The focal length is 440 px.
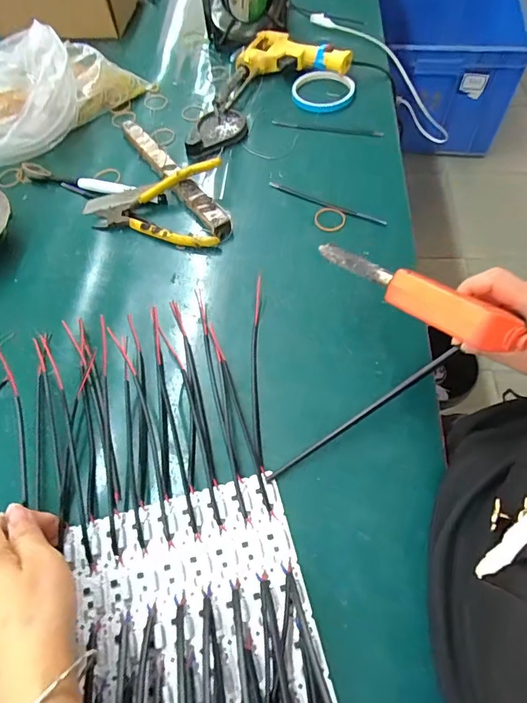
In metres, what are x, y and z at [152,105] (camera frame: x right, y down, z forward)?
(-0.150, -0.332, 0.594)

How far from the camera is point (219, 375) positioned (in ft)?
1.309

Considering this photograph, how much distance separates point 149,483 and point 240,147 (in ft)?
1.351

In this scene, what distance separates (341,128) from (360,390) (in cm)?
36.0

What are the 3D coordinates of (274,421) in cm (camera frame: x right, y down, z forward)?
(1.0, 6.1, 38.3)

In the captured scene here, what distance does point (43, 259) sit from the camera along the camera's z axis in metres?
0.485

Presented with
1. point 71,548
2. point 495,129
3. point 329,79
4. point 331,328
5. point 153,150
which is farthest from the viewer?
point 495,129

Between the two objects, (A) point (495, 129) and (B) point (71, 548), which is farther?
(A) point (495, 129)

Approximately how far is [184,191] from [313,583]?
1.365 ft

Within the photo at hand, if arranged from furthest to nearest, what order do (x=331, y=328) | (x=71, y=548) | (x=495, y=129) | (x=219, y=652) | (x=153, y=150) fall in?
(x=495, y=129)
(x=153, y=150)
(x=331, y=328)
(x=71, y=548)
(x=219, y=652)

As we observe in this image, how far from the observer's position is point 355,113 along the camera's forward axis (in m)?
0.568

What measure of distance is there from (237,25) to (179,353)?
51.5 centimetres

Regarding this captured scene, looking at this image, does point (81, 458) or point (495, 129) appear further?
point (495, 129)

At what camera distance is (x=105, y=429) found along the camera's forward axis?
0.384 metres

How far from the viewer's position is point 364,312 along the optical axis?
423 millimetres

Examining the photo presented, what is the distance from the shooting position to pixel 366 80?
0.589m

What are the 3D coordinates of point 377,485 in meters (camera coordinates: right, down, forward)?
(0.090, 0.105, 0.348)

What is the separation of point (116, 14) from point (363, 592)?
0.805 metres

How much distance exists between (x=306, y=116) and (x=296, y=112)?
17 mm

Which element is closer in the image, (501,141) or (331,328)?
(331,328)

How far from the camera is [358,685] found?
0.286m

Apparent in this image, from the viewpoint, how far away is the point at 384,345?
1.324 feet

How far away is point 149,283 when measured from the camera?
456 mm
